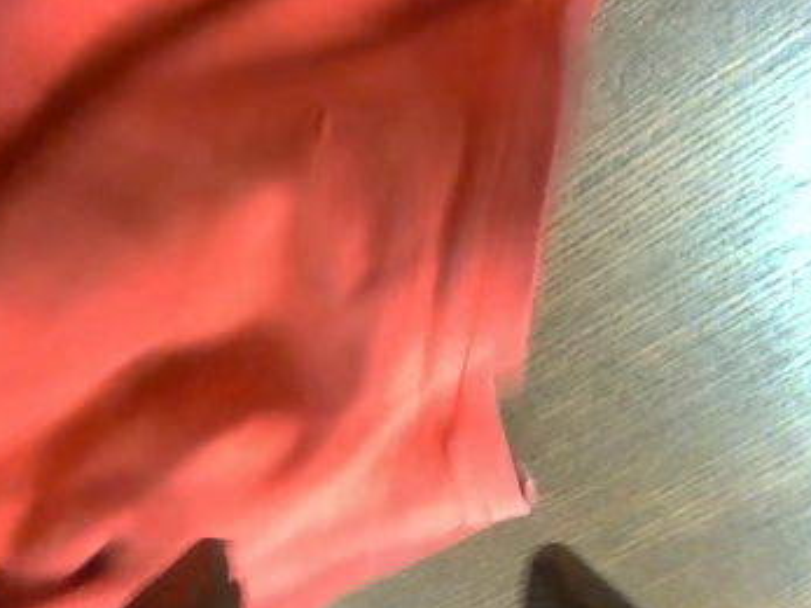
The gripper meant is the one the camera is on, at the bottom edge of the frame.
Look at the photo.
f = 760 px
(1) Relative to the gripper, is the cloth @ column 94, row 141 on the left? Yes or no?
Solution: yes
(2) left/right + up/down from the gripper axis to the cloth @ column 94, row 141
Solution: 70 millimeters left / 30 millimeters up
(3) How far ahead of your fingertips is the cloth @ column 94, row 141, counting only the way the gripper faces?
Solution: 113 millimeters
